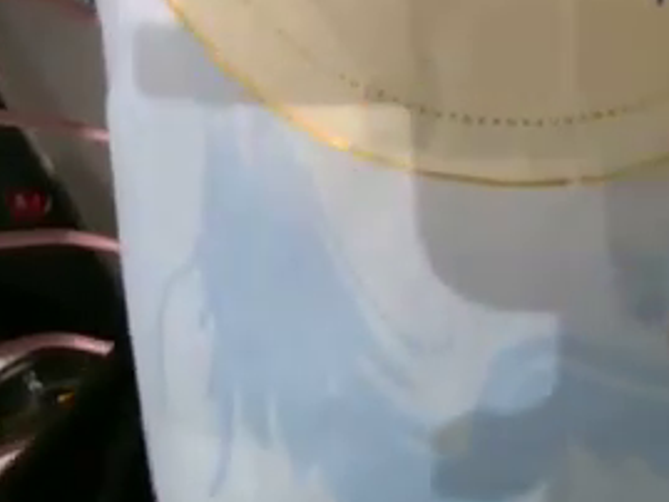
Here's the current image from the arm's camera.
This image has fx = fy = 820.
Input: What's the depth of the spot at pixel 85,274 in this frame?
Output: 69.4 centimetres
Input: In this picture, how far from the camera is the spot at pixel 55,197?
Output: 65.8 centimetres
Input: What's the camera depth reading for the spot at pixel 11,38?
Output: 64.6 centimetres
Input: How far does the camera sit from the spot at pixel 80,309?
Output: 70.1 centimetres
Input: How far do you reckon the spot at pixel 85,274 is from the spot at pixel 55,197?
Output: 7.0 centimetres
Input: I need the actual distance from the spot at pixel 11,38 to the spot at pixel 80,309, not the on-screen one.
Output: 21.2 centimetres
